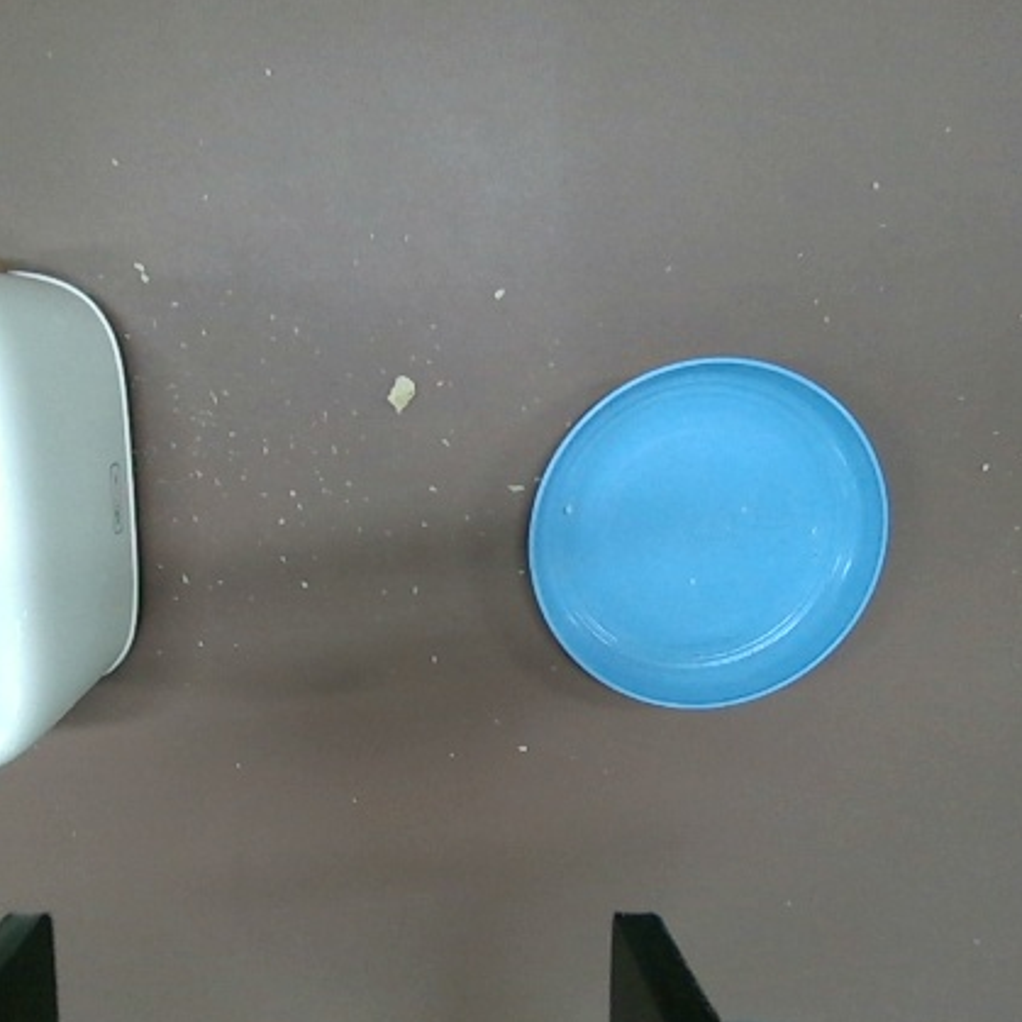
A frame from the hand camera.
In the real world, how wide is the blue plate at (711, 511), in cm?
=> 19.7 centimeters.
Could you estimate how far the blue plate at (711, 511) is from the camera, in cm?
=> 53.7 centimeters.
